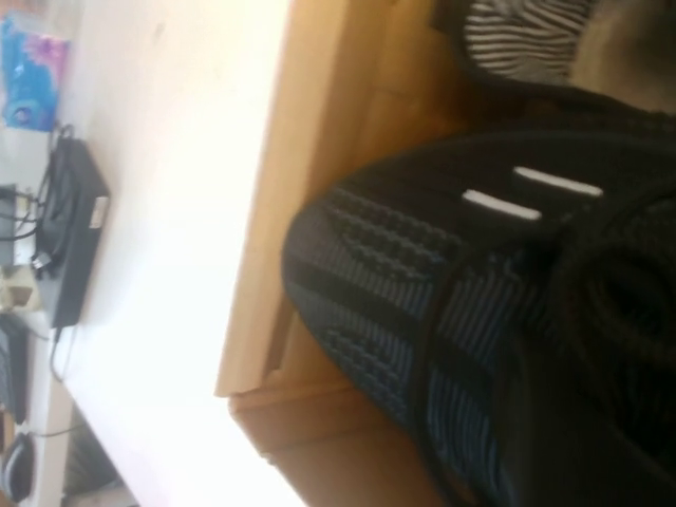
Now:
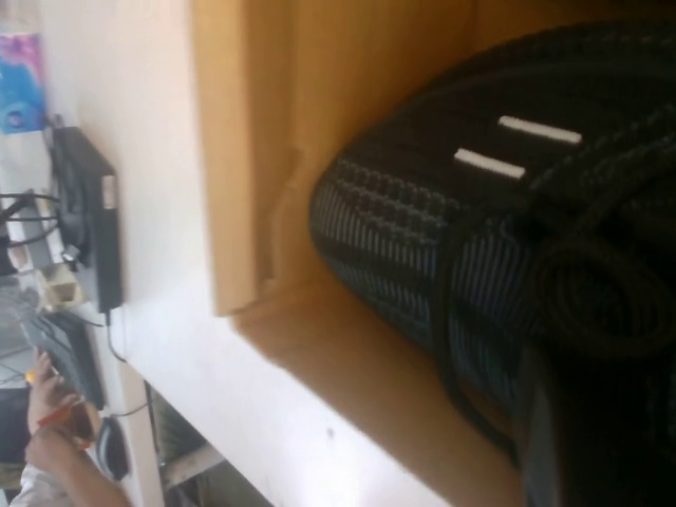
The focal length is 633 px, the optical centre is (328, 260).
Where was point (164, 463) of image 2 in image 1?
[65, 493]
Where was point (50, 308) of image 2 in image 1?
[0, 309]
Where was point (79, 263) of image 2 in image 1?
[46, 272]
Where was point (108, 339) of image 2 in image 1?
[50, 355]
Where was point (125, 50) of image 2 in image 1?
[157, 86]
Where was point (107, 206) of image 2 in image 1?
[92, 225]
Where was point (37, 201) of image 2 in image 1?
[17, 199]
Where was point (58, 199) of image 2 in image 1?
[44, 204]
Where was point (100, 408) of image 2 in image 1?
[19, 422]
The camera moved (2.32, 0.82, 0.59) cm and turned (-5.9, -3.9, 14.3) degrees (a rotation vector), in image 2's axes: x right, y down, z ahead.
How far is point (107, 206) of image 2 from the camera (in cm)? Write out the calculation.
Same point in image 1: (92, 225)
Lens distortion: small
With the camera's turn undone = (92, 225) rotated by (5.9, 3.9, -14.3) degrees = (129, 215)
Parallax in x = 129 − 107 = 22 px
Pixels from centre = 129 − 328 = -199 px
Depth = (focal length × move right − pixels from centre × move ahead) / parallax = (633 × 2.32 − (-199) × 0.59) / 22 = (1468.56 − (-117.41)) / 22 = 1585.97 / 22 = 72.1 cm
